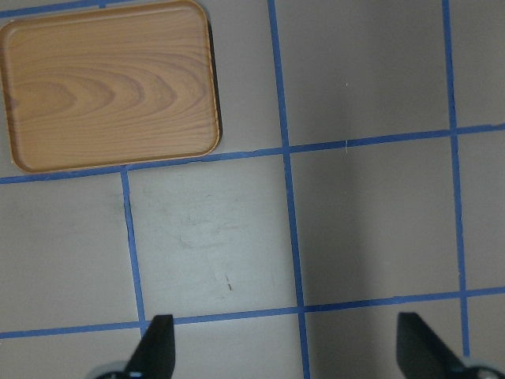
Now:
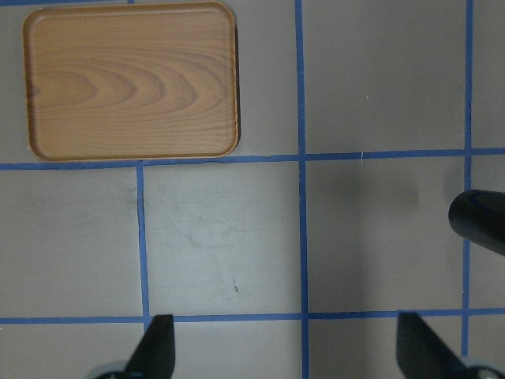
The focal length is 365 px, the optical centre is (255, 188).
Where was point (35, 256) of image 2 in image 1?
[27, 268]
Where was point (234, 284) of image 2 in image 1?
[228, 283]
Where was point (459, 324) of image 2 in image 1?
[458, 307]
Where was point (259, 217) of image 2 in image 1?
[248, 213]
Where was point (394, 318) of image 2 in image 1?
[392, 305]
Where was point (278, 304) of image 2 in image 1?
[274, 299]
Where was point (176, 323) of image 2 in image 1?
[174, 324]
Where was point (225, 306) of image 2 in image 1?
[220, 305]
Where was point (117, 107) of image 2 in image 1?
[97, 114]
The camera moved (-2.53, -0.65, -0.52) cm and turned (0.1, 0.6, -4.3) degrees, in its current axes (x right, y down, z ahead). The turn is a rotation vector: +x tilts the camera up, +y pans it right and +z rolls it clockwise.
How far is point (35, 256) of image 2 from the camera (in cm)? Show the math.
In image 1: (27, 268)
Lens distortion: small
Corrected for the turn = (27, 268) rotated by (-0.1, -0.6, 4.3) degrees = (16, 252)
Shift in x = 16 − 35 = -19 px
Pixels from centre = 16 − 255 = -239 px
Depth = (focal length × move right − pixels from centre × move ahead) / shift = (365 × (-2.53) − (-239) × (-0.52)) / (-19) = (-923.45 − 124.28) / (-19) = -1047.73 / (-19) = 55.1 cm
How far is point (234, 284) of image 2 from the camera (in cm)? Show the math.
In image 1: (228, 283)
Lens distortion: small
Corrected for the turn = (228, 283) rotated by (-0.1, -0.6, 4.3) degrees = (217, 281)
Shift in x = 217 − 234 = -17 px
Pixels from centre = 217 − 255 = -38 px
Depth = (focal length × move right − pixels from centre × move ahead) / shift = (365 × (-2.53) − (-38) × (-0.52)) / (-17) = (-923.45 − 19.76) / (-17) = -943.21 / (-17) = 55.5 cm
